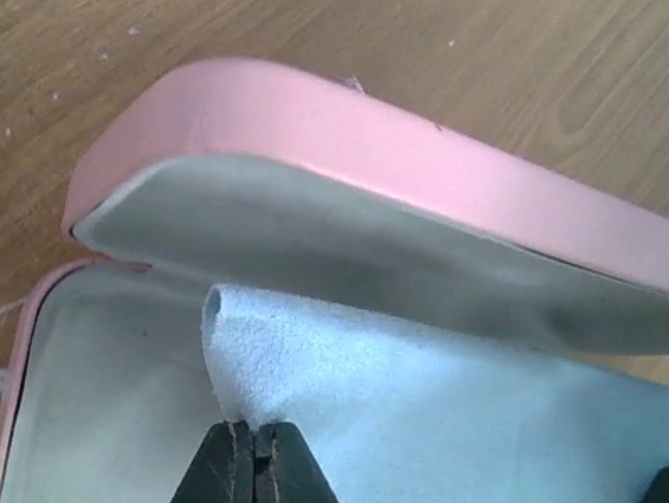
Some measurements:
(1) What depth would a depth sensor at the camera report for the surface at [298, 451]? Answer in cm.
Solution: 8.2cm
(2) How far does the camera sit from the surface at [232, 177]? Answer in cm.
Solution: 8.4cm
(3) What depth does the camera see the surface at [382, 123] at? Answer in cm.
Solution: 8.8cm
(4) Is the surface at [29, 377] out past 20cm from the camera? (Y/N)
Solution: N
